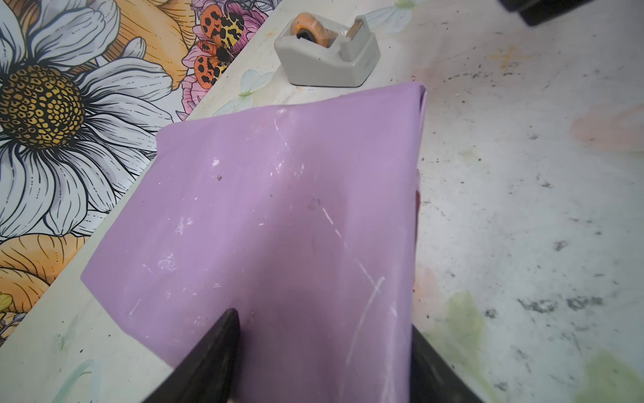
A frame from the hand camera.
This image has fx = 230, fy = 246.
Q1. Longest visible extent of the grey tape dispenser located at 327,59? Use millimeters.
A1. about 123 millimeters

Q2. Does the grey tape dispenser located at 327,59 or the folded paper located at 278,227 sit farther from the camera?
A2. the grey tape dispenser

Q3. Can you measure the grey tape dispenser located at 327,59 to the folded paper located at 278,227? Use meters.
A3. about 0.204 meters

